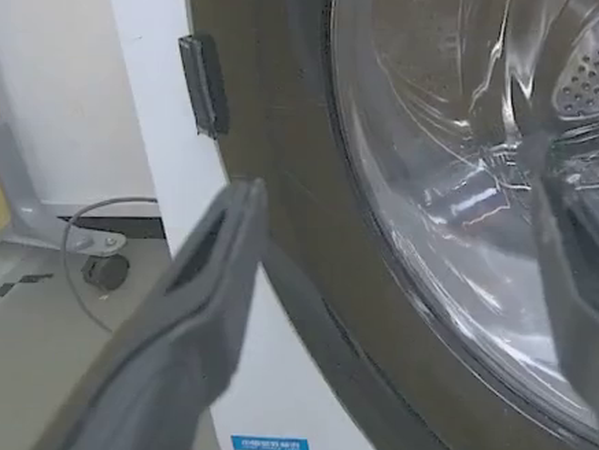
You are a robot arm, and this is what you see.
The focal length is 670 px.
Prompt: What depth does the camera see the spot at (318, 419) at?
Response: Close to 57.9 cm.

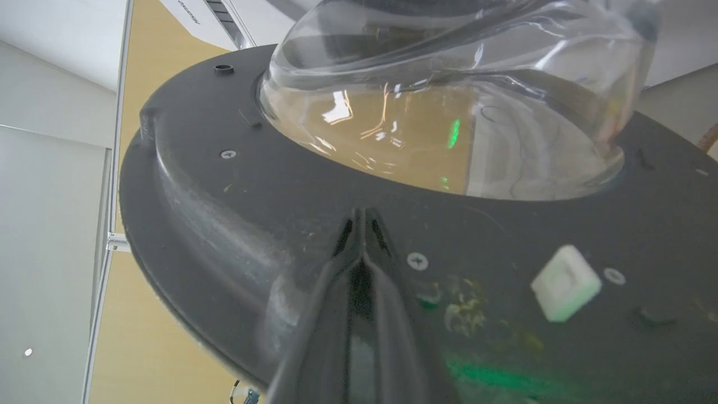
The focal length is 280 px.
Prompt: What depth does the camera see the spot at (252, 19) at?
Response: Close to 40.3 cm.

